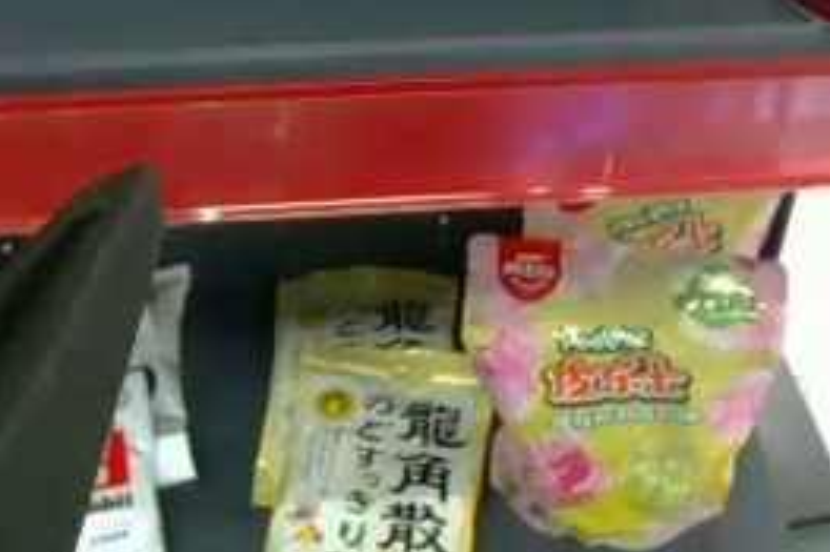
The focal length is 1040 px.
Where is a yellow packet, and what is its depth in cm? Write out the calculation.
Position in the image: (373, 518)
Edge pixels: (288, 475), (479, 498)
Apparent size = √((479 - 288)² + (498 - 475)²) = 192 px
Real size ≈ 12.5 cm
Distance = focal length × real size / apparent size = 1040 × 12.5 / 192 = 67.7 cm
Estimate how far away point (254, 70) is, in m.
0.31
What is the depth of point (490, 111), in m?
0.31
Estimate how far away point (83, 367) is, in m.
0.10
